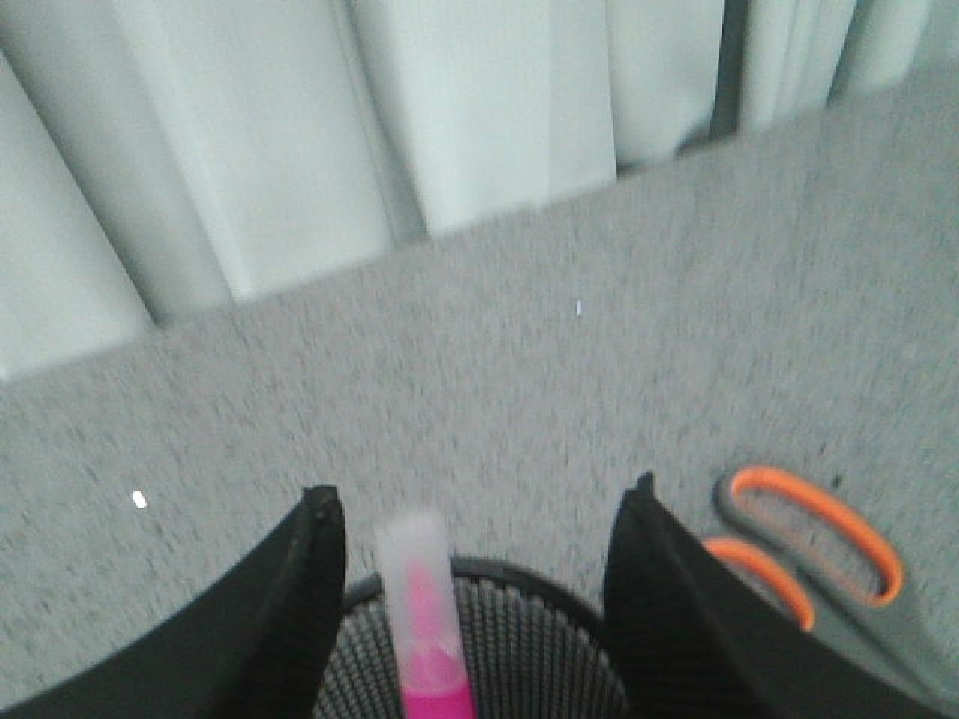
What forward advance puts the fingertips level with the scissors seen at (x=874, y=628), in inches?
3.7 in
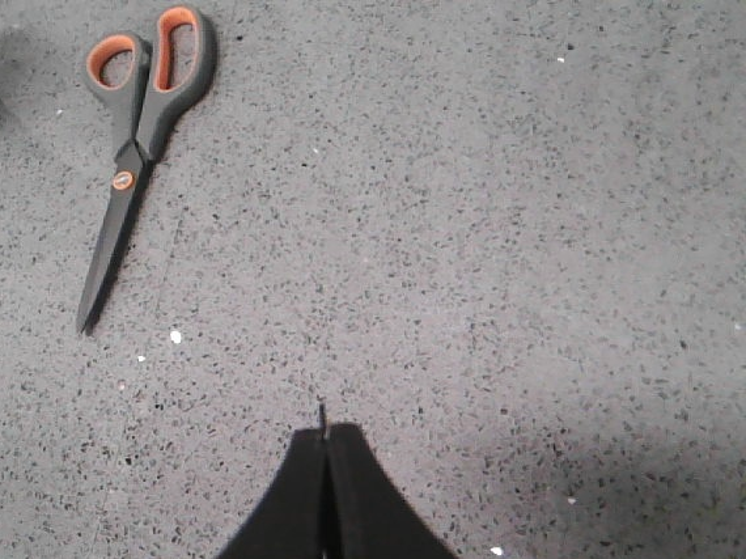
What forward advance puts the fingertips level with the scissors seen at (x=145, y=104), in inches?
10.1 in
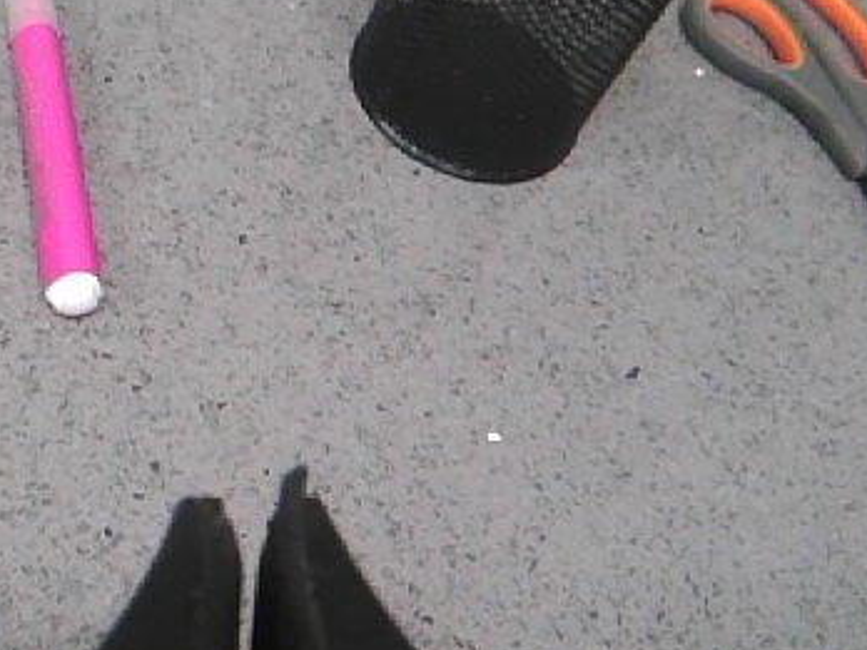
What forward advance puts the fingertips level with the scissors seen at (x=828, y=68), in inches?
14.0 in
